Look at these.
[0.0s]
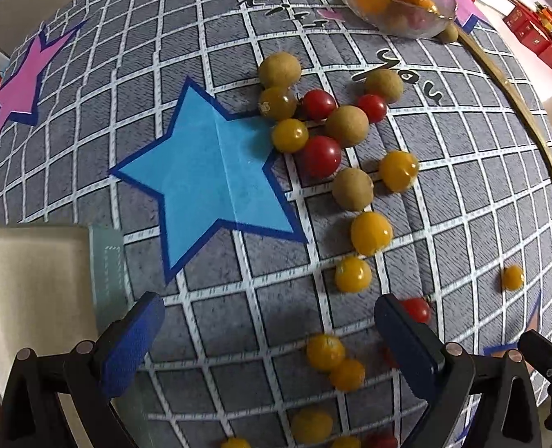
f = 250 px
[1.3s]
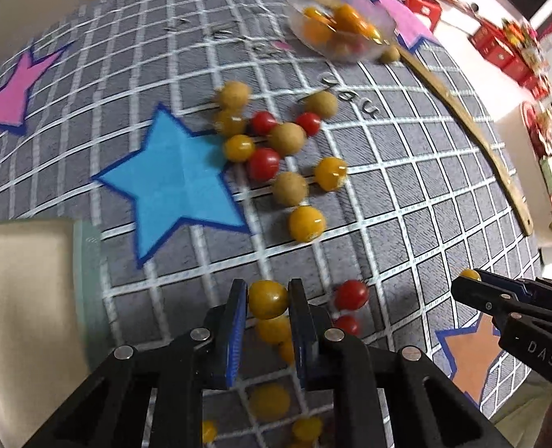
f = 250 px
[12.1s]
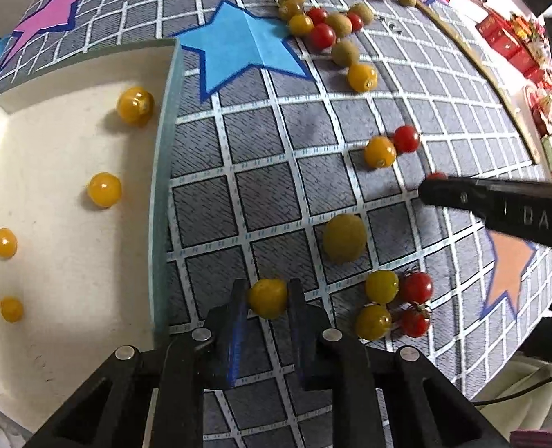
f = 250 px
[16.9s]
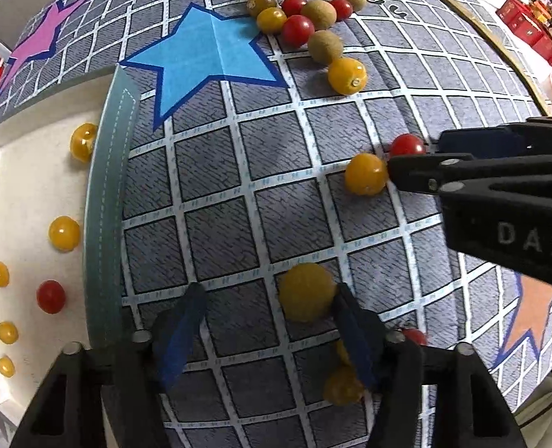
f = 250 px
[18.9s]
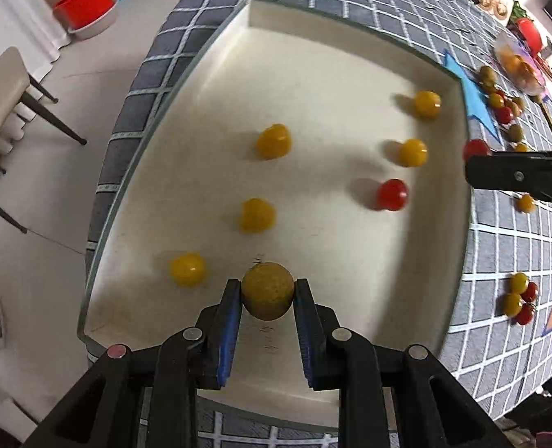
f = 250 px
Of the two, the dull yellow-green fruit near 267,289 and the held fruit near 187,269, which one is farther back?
held fruit
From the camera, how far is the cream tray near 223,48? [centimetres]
17.0
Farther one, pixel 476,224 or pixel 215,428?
pixel 476,224
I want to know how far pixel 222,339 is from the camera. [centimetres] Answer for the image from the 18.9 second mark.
7.8
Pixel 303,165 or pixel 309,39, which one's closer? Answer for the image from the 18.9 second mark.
pixel 303,165
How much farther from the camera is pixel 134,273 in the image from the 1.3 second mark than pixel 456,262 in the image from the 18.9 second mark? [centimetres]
2.5
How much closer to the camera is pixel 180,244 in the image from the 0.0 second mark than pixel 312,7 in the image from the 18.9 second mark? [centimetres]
5.7
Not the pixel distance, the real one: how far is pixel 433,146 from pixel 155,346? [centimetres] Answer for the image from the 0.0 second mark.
23.7
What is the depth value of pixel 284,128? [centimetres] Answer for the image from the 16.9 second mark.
13.5
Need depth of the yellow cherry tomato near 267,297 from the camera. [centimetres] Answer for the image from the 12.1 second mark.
11.5
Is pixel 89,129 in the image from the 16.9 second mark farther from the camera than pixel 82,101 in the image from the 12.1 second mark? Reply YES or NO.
NO
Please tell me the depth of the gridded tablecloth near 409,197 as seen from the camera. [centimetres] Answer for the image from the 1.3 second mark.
20.0
